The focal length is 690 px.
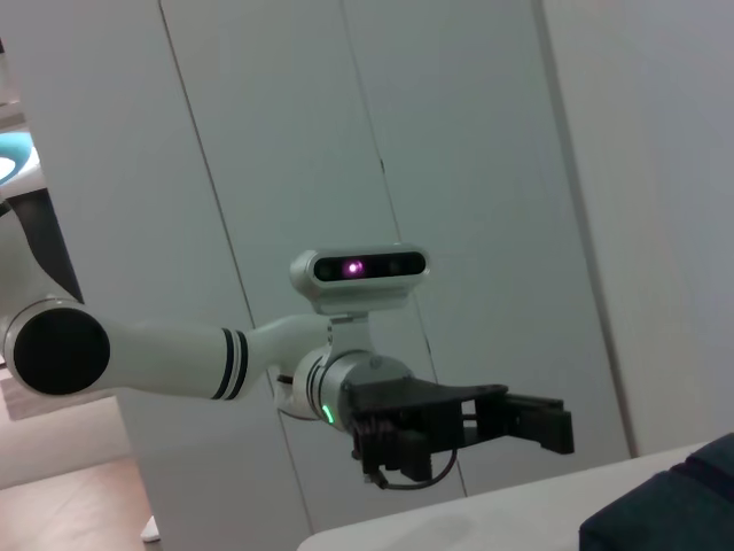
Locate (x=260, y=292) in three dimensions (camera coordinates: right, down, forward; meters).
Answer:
(-0.224, 0.028, 1.362)

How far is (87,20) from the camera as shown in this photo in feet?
4.157

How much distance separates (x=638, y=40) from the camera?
857 millimetres

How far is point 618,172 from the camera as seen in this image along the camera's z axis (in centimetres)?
103.1

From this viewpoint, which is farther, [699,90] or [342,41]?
[342,41]

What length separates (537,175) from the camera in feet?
4.196

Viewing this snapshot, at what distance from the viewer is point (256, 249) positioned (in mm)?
1340

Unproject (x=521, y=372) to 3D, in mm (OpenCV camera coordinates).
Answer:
(289, 187, 1372)

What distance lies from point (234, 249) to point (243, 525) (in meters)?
0.588

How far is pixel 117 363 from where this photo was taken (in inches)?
23.18

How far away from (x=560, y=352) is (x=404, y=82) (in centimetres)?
59.5

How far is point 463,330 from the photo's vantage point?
4.458 ft

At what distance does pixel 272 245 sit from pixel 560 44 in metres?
0.623

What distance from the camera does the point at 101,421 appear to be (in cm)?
306.4

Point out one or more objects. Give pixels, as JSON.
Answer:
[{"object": "bag", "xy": [677, 510]}]

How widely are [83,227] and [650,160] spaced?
1016 mm
